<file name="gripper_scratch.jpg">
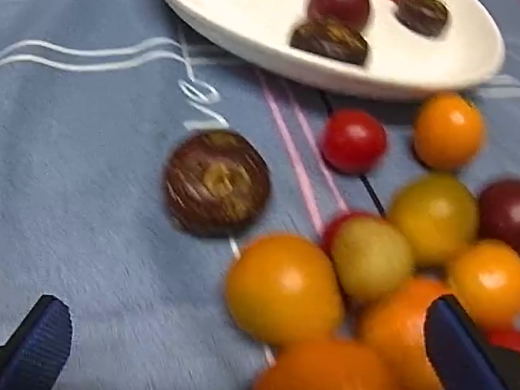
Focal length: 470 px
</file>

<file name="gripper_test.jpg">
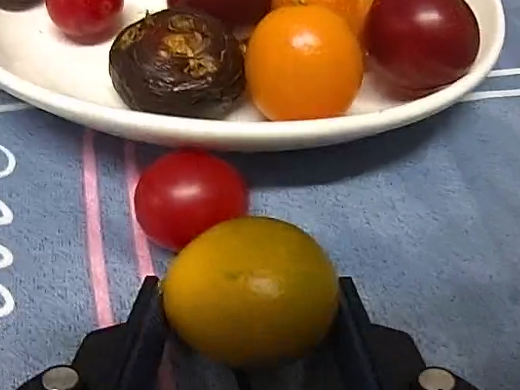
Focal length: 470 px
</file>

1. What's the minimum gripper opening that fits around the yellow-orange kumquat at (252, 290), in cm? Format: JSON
{"answer_cm": 3.8}
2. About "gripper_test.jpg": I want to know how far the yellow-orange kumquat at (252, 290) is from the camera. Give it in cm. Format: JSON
{"answer_cm": 9.6}
